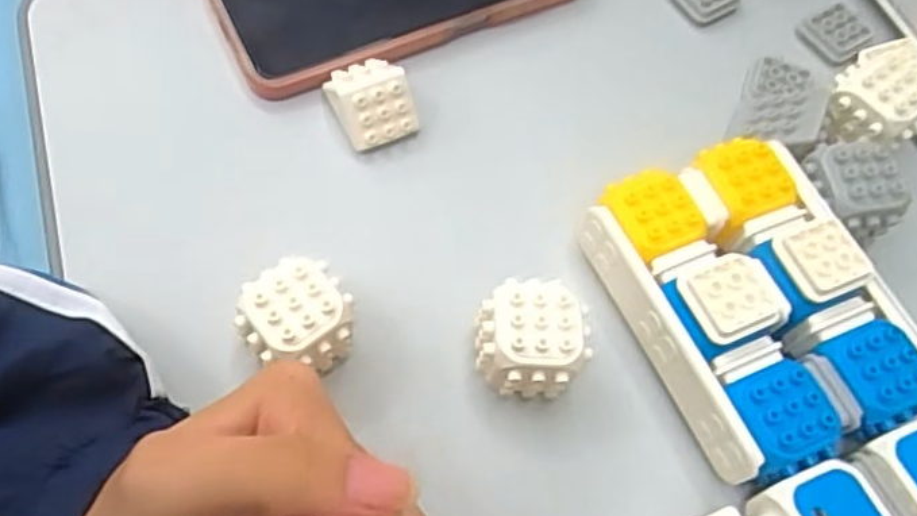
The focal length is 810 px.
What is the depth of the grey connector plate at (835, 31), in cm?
38.1
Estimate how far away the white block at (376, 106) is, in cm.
34.3
